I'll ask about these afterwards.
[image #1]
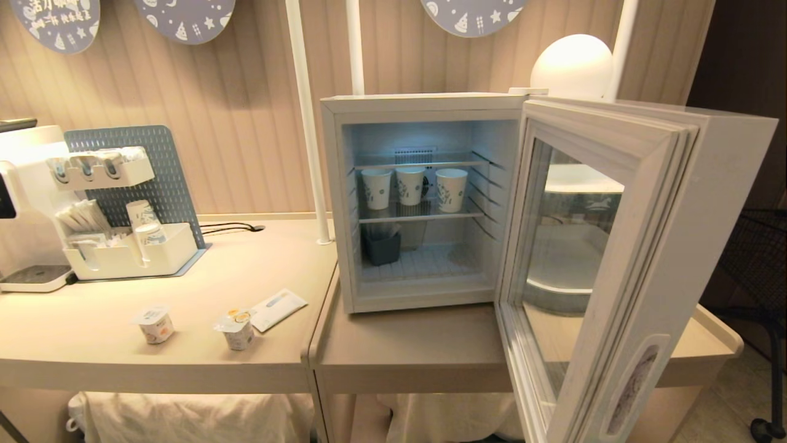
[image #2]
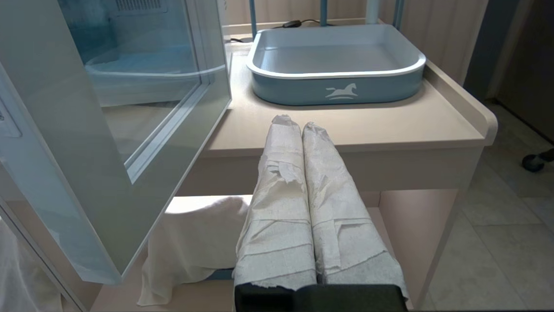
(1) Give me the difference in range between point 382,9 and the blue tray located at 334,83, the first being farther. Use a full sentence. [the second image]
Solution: Compared with the blue tray located at 334,83, point 382,9 is farther from the lens by 43.5 cm.
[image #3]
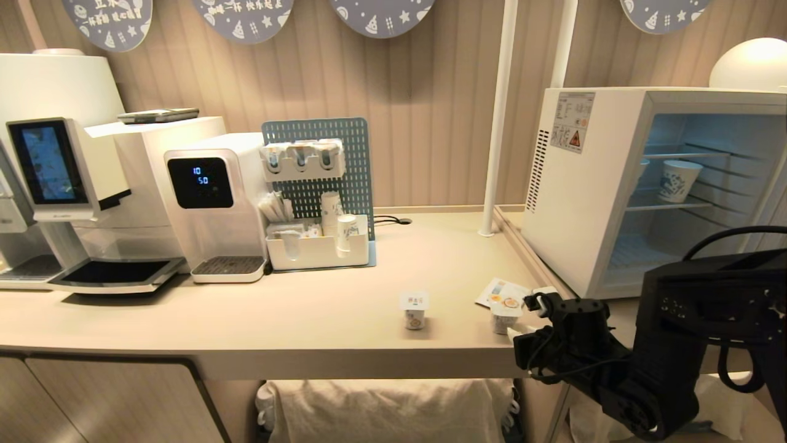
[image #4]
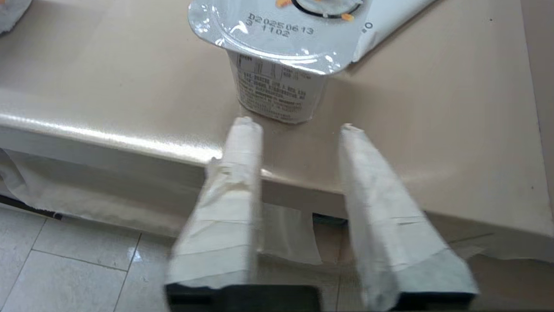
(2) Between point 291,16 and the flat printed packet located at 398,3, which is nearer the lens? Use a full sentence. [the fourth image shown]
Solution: Between the flat printed packet located at 398,3 and point 291,16, the lens is nearest to point 291,16.
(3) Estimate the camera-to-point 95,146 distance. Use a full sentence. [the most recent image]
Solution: Along the camera's viewing axis, point 95,146 is 16.1 cm out.
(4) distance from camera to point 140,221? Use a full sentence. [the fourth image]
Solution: Point 140,221 is at a depth of 63.1 cm.
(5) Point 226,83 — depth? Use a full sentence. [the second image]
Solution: Point 226,83 has a depth from the camera of 56.3 cm.
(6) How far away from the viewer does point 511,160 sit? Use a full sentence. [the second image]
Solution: Seen from the camera, point 511,160 lies at a depth of 176.7 cm.
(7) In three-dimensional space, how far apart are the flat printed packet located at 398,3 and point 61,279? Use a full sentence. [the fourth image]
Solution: The vector from the flat printed packet located at 398,3 to point 61,279 has a length of 117.0 cm.
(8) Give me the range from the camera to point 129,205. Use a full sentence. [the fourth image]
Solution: Point 129,205 lies at roughly 63.6 cm from the camera.
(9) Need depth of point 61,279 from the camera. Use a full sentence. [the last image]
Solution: Point 61,279 sits 96.2 cm from the camera.
